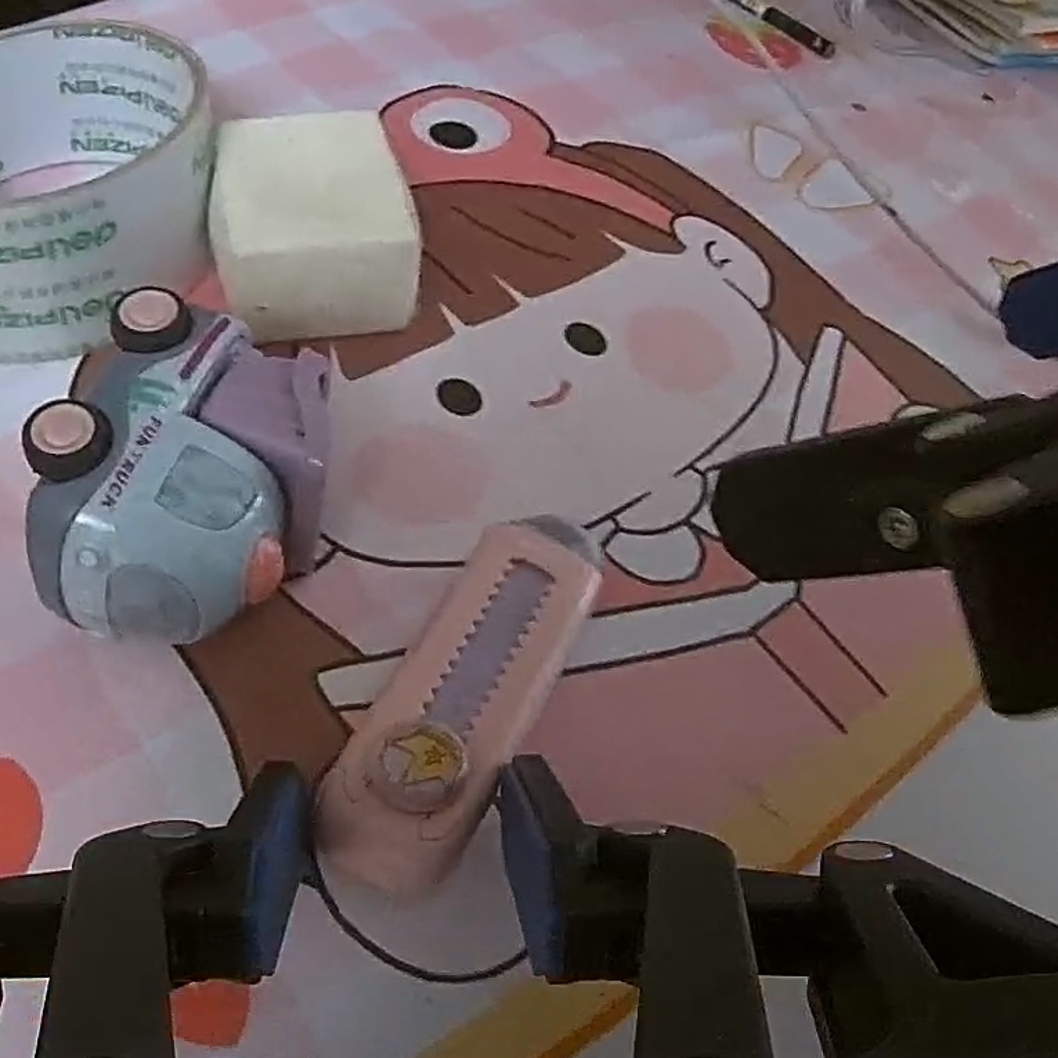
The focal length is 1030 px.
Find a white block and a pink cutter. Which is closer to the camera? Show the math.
White block: at (316, 221), depth ≈ 21.4 cm
Pink cutter: at (461, 712), depth ≈ 15.1 cm
Comparison: 15.1 < 21.4
Closer to the camera: pink cutter
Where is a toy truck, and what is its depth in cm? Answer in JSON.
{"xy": [169, 506], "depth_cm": 15.8}
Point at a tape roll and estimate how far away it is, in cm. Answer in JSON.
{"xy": [38, 202], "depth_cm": 19.0}
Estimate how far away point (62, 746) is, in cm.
17.3
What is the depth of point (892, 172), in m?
0.301
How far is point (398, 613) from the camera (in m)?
0.194
